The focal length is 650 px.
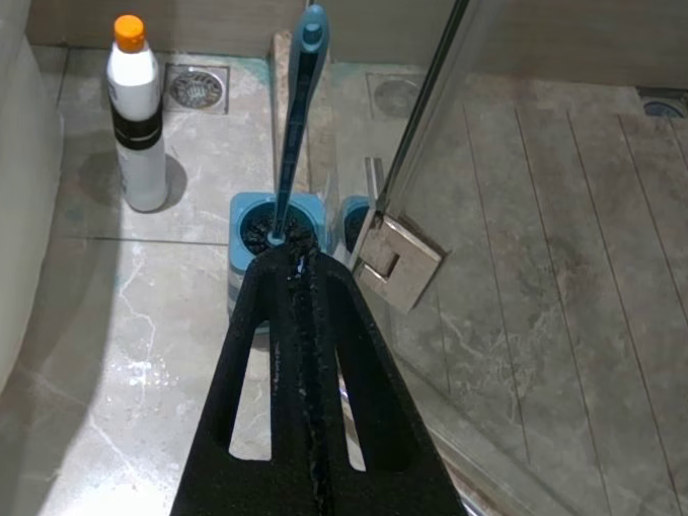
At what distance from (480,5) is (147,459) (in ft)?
1.846

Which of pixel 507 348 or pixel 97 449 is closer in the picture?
pixel 507 348

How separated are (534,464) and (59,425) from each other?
1.635 ft

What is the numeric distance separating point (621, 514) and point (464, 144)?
368 mm

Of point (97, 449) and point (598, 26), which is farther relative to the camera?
point (97, 449)

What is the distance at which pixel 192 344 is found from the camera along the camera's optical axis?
0.777m

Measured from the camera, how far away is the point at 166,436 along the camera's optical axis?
709 millimetres

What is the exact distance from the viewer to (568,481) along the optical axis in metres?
0.597

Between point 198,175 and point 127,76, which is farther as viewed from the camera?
point 198,175

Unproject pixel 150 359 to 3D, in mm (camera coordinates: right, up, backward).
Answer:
(-235, -122, -755)

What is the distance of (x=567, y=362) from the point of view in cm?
52.4

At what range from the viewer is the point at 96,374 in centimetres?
72.9

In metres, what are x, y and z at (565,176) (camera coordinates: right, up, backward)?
(0.127, 0.047, -0.414)

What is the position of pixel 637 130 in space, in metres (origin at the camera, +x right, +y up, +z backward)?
(0.158, 0.069, -0.393)

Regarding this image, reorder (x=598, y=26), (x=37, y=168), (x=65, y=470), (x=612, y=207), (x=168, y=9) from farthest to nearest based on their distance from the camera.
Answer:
(x=168, y=9)
(x=37, y=168)
(x=65, y=470)
(x=612, y=207)
(x=598, y=26)

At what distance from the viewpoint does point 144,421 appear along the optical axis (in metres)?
0.712

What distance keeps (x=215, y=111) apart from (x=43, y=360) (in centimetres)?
46.7

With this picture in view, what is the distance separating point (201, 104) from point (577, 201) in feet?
2.309

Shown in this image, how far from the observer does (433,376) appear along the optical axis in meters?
0.621

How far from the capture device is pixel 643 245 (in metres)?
0.442

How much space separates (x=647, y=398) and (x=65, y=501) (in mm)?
561

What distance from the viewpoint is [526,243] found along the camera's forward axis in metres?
0.459

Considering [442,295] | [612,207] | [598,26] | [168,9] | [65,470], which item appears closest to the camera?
[598,26]
